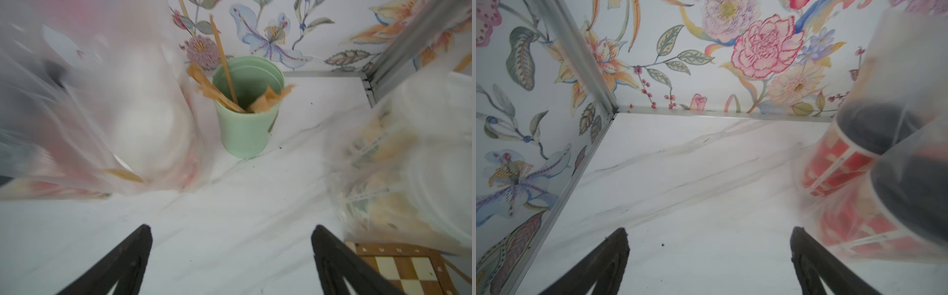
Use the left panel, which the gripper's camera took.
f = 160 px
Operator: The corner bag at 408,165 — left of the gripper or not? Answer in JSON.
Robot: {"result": false}
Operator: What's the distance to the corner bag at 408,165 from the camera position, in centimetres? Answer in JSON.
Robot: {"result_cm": 19.5}
